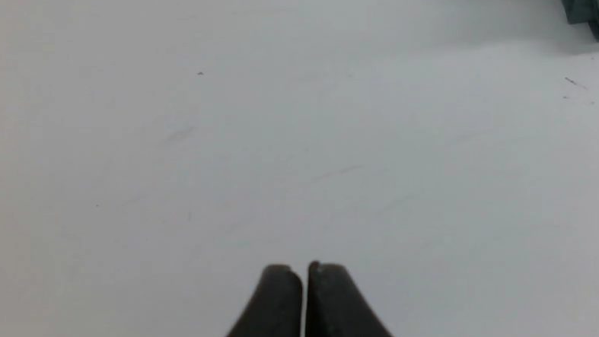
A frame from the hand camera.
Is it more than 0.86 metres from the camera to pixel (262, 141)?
no
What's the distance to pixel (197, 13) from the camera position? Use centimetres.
46.9 centimetres.
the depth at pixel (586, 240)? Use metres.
Around 0.345 metres.
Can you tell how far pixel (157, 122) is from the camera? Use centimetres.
42.0 centimetres or so.
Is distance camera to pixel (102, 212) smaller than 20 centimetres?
no
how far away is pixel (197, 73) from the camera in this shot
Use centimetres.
Depth: 43.8 centimetres.
